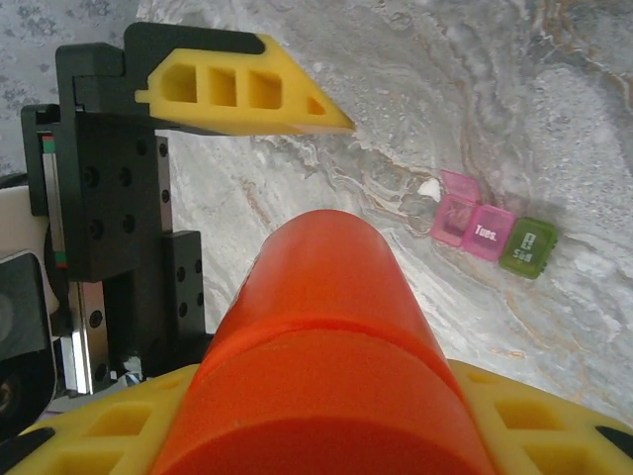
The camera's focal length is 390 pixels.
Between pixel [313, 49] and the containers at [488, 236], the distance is 10.4 inches.
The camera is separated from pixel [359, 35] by 14.8 inches.
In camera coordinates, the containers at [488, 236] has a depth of 11.6 inches.
